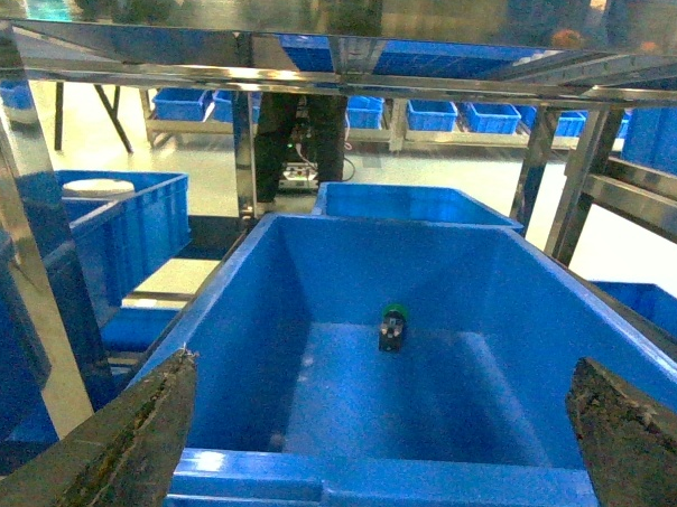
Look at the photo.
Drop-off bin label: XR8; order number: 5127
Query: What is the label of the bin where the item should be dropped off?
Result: XR8
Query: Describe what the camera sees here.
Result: A big open blue bin fills the middle of the view, with only a small dark object with a green top inside it. Metal racks and more blue bins stand around and behind it, and someone's dark-clothed legs are partly visible in the background. Dark gripper parts show at the lower left and right edges.
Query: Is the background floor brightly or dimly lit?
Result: Brightly lit.
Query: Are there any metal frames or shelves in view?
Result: Yes, there are.
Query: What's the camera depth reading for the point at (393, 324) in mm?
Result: 630
